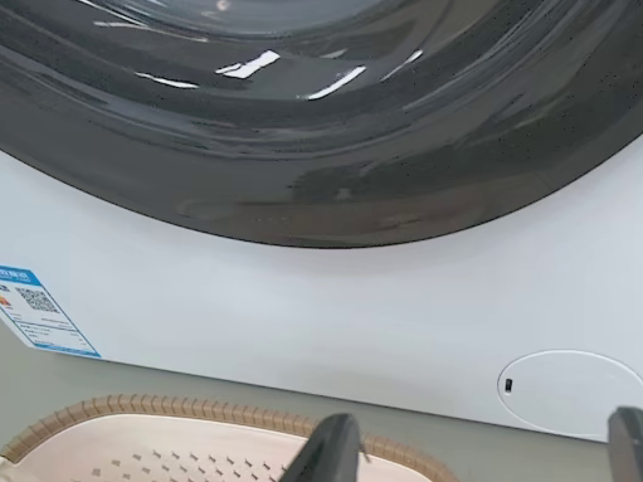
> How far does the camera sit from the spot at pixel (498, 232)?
Roughly 0.367 m from the viewpoint.
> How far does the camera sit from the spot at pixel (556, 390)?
Roughly 0.456 m from the viewpoint.
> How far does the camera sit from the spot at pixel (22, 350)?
Roughly 0.692 m from the viewpoint.
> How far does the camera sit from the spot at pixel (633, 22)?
Roughly 0.249 m from the viewpoint.
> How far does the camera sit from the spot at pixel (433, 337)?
Roughly 0.454 m from the viewpoint.
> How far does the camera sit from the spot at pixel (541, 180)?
Roughly 0.308 m from the viewpoint.
